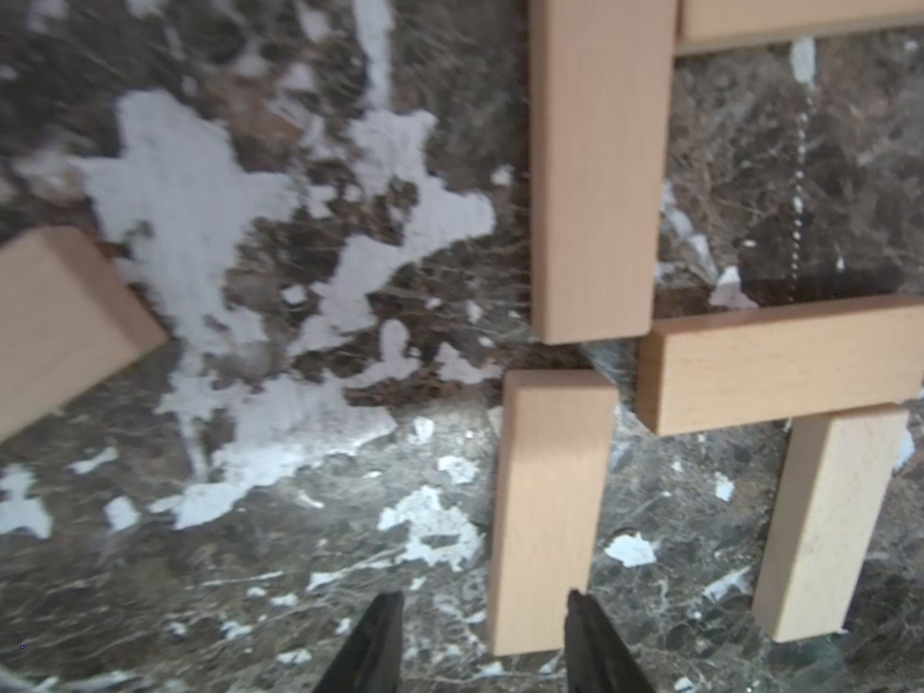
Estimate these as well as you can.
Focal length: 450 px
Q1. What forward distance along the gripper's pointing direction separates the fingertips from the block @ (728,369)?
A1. Roughly 5.0 centimetres.

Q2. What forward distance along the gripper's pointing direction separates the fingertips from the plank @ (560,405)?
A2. Roughly 4.1 centimetres.

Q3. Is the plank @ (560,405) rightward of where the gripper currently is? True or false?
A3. true

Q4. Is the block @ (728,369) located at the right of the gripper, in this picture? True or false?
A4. true

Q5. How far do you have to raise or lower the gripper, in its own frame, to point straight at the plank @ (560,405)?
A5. Move 2.5 centimetres up.

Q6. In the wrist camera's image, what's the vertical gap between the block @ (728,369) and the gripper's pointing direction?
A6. 3.1 centimetres up relative to the gripper axis.

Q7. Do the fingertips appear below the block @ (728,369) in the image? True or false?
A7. True.

